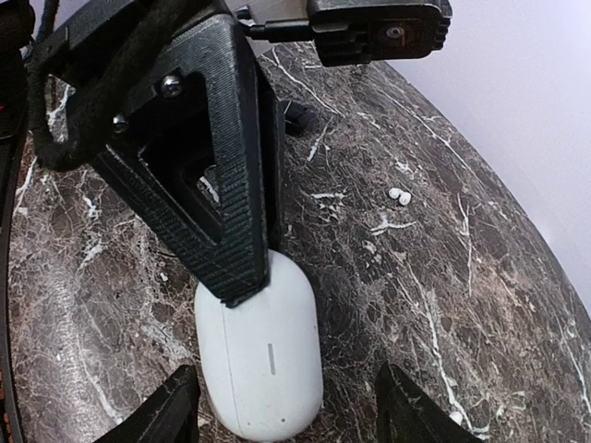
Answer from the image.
Teleop question: on the wrist feed, do I drive up or down to aim at the white charging case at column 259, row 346?
up

To get my fingers lined up with the white charging case, which way and how far do I move sideways, in millimetres?
8 to the left

